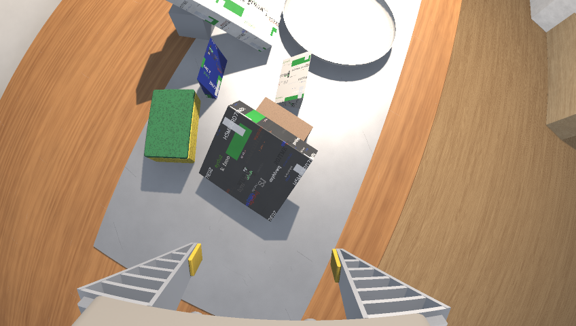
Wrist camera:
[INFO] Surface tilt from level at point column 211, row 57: 76°
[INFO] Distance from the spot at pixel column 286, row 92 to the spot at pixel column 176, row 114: 14.1 centimeters
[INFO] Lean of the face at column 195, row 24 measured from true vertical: 0°
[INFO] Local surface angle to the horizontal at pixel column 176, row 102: 0°
